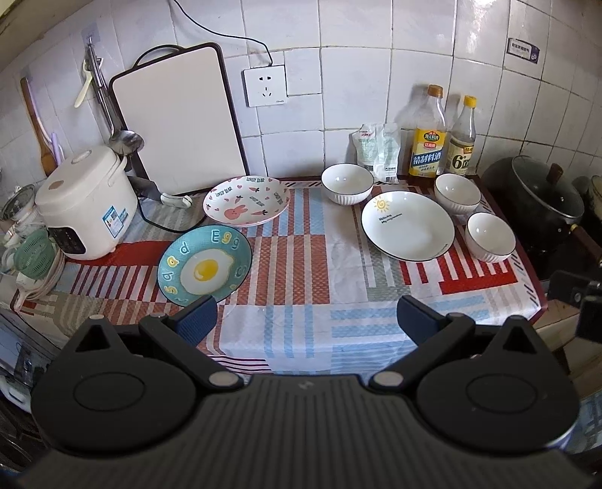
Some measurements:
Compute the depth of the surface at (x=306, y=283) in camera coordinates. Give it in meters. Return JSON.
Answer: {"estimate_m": 0.497}
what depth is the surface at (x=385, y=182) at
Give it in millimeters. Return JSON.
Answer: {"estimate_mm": 666}
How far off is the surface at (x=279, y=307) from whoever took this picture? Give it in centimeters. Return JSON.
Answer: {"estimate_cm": 46.5}
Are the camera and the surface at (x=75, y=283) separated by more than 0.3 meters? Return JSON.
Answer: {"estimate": true}
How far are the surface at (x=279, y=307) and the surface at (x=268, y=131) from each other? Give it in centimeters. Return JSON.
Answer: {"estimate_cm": 40.5}
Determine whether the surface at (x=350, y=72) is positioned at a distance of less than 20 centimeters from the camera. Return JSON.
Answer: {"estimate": false}
